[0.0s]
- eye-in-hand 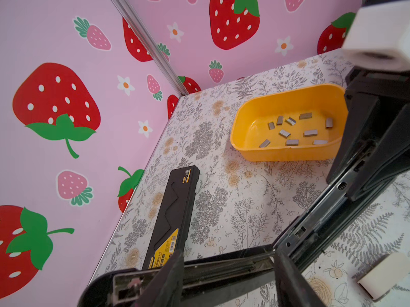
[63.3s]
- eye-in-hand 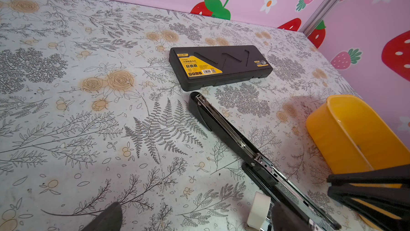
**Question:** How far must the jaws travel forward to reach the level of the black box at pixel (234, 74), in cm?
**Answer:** 27.4

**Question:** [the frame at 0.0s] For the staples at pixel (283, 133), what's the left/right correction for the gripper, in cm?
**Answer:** right: 13.9

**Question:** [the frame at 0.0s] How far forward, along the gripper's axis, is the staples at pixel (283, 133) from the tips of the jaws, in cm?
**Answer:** 34.7

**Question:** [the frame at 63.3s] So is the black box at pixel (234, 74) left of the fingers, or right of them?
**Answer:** right

